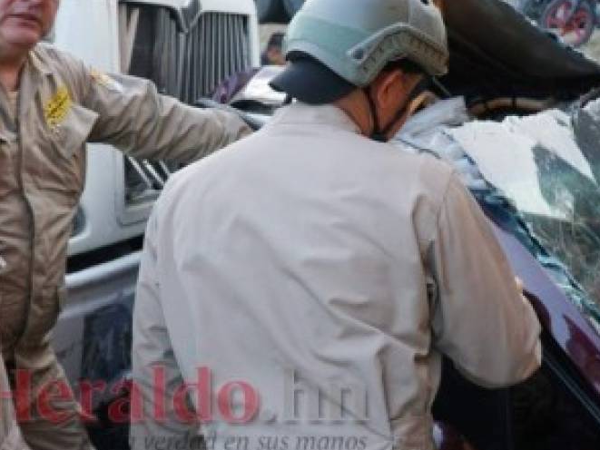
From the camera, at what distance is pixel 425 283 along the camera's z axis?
170cm

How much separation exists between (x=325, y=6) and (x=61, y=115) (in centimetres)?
95

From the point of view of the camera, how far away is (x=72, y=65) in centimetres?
267

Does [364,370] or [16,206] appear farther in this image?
[16,206]

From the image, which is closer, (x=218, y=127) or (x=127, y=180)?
(x=218, y=127)

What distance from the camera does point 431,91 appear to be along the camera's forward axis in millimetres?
3594

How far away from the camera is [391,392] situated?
168cm

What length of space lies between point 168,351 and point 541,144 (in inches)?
51.8

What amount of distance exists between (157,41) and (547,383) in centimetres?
198

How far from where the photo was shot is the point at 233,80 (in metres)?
3.79

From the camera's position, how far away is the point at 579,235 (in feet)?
8.43

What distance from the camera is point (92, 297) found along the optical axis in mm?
3090

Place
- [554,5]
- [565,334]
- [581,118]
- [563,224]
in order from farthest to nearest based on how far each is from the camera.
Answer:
[554,5] > [581,118] > [563,224] > [565,334]

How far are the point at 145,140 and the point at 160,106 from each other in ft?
0.35

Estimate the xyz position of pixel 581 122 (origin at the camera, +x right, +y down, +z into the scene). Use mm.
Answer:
(862, -313, 3053)

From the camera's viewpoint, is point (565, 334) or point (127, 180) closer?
point (565, 334)

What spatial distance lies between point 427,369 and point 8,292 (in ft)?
3.47

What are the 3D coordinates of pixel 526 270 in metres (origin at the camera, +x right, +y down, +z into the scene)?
(0.50, 0.10, 2.24)

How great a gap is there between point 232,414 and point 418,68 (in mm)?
708

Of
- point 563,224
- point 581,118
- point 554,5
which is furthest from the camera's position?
point 554,5

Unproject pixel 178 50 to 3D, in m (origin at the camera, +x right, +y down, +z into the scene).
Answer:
(-0.45, -0.65, 3.76)

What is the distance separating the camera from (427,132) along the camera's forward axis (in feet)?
9.24

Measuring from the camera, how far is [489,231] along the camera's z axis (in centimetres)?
180
